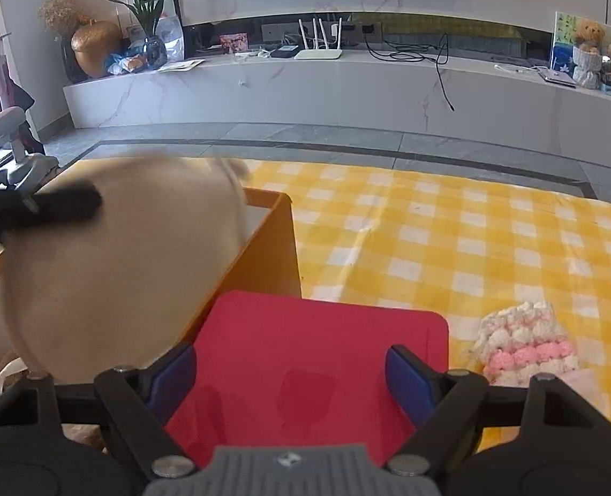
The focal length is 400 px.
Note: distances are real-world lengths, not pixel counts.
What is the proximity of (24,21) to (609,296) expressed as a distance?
267.7 cm

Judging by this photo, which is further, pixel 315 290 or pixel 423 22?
pixel 423 22

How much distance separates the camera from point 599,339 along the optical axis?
257 millimetres

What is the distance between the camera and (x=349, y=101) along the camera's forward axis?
59.82 inches

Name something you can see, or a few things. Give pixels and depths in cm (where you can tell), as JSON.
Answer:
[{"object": "wooden box", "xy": [269, 248], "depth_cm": 23.6}, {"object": "cream plush", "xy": [121, 269]}, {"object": "red mat", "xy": [325, 355], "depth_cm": 15.8}, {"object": "yellow checked cloth", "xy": [539, 243], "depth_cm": 35.9}]

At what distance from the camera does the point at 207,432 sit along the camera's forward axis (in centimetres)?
13.4

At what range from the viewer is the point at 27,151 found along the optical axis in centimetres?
148.2

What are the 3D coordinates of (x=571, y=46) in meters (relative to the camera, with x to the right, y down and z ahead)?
(1.082, -0.824, 1.208)

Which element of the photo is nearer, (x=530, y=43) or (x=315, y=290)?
(x=315, y=290)

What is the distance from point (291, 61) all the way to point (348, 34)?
0.297 meters

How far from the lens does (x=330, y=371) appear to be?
15.2 cm

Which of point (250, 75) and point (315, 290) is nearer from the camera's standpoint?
point (315, 290)

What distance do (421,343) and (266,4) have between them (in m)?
1.827

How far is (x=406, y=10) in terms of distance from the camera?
1.409m

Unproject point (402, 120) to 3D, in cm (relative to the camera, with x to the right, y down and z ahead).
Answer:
(38.3, -50.5, 149.5)

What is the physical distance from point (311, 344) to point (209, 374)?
1.74 inches

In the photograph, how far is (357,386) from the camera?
0.146 m

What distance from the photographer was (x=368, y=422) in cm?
13.4
